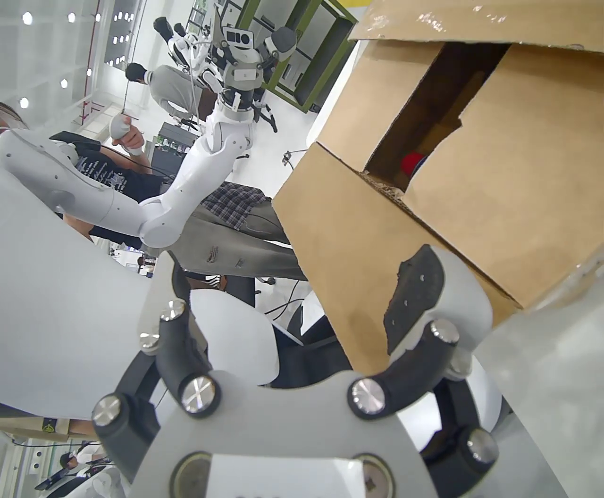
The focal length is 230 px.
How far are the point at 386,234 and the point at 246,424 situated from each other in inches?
7.22

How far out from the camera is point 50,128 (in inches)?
155.09

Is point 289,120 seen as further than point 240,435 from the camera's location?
Yes

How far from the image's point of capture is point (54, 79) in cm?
365.0

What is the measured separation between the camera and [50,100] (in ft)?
12.29

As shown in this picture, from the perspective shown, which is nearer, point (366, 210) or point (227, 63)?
point (366, 210)

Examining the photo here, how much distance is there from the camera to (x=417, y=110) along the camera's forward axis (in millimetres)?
338

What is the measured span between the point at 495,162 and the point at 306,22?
1645 millimetres

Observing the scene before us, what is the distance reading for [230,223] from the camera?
88.6 centimetres

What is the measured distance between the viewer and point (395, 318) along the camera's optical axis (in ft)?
0.28

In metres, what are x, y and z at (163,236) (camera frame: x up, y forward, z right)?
(0.010, 0.599, -0.340)

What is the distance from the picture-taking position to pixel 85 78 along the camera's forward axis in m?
4.37

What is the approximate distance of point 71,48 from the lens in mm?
3738

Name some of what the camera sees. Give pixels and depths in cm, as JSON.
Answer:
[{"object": "box", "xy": [349, 245], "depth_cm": 23.4}]

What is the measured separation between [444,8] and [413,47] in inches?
1.55

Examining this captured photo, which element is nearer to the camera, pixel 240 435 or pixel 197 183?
pixel 240 435

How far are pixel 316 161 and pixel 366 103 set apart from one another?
0.10 metres

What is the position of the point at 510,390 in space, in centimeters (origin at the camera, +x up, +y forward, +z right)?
(-16.1, 21.7, 23.7)
